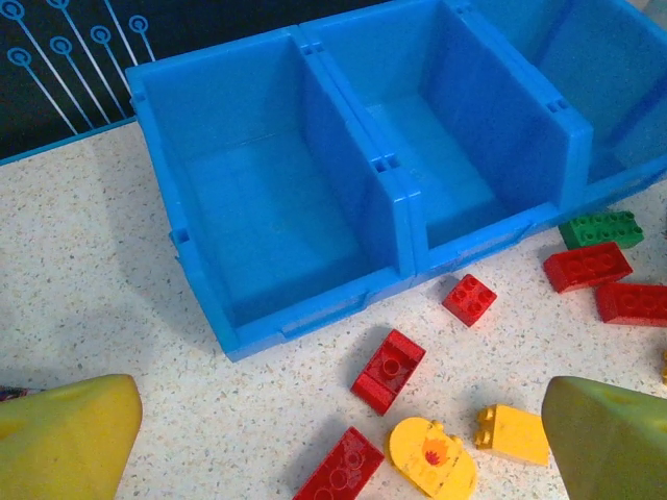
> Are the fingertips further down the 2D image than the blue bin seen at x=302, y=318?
Yes
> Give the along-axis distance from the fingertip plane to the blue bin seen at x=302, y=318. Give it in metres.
0.173 m
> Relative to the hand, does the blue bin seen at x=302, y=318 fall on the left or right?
Left
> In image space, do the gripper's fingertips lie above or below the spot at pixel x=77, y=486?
Above
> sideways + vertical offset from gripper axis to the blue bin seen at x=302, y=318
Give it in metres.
Left by 0.027 m, down by 0.106 m
